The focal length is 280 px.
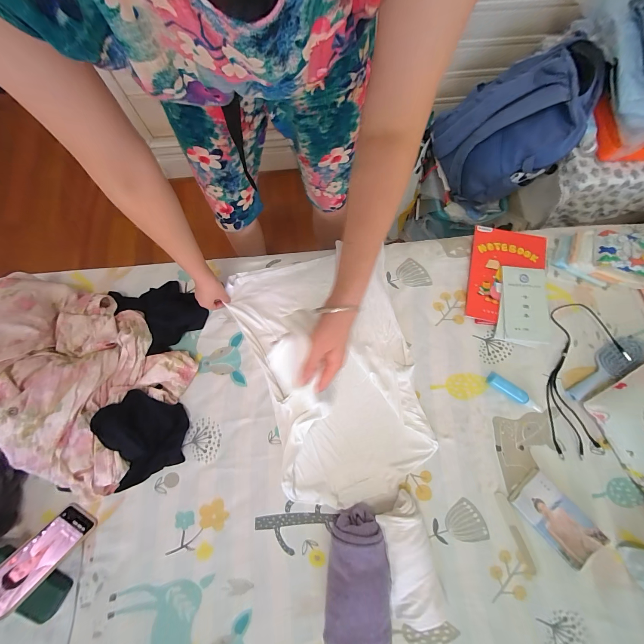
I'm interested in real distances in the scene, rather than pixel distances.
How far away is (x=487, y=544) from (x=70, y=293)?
1.08m

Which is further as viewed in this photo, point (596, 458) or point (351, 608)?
point (596, 458)

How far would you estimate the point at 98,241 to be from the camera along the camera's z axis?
126.6 cm

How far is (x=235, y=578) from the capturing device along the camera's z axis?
565 millimetres

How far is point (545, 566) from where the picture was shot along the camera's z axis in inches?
22.56

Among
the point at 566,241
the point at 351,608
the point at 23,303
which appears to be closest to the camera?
the point at 351,608

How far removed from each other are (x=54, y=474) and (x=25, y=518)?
7.20 inches

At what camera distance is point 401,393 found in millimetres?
645

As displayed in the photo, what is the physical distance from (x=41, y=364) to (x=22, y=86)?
0.52 m

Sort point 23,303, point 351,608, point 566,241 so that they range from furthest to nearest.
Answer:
point 566,241 → point 23,303 → point 351,608

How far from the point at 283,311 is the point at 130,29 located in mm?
539

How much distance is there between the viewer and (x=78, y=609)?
546 millimetres

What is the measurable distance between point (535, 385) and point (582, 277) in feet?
1.00

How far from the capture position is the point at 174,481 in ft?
2.01

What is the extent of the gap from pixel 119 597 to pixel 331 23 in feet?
3.14

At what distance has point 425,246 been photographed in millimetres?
752

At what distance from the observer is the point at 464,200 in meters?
0.94

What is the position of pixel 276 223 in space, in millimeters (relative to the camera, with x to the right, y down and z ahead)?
(-226, -489, 1384)

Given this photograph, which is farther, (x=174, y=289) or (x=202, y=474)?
(x=174, y=289)

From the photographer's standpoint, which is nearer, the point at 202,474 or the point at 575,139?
the point at 202,474

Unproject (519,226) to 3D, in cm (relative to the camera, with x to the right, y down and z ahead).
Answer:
(70.1, -33.8, 98.6)

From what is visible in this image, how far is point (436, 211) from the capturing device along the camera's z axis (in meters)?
1.06

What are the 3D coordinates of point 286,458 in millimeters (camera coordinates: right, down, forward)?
(-77, 294, 598)
